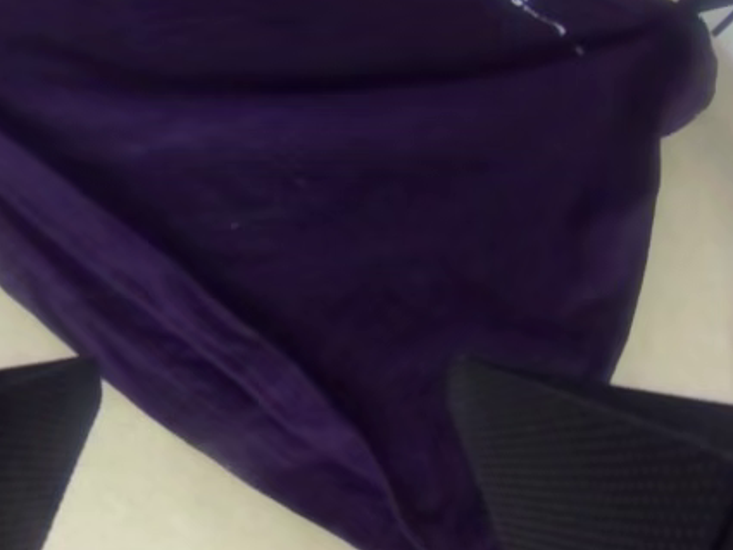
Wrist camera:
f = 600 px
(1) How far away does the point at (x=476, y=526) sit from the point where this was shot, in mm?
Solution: about 284 mm
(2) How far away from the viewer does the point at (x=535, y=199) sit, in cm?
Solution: about 37.3 cm
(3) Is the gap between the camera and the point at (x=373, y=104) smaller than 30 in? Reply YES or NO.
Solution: YES
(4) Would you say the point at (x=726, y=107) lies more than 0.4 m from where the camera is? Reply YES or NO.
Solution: YES
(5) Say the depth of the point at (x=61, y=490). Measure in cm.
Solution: about 8.8 cm
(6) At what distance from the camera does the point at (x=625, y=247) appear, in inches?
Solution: about 15.7 in
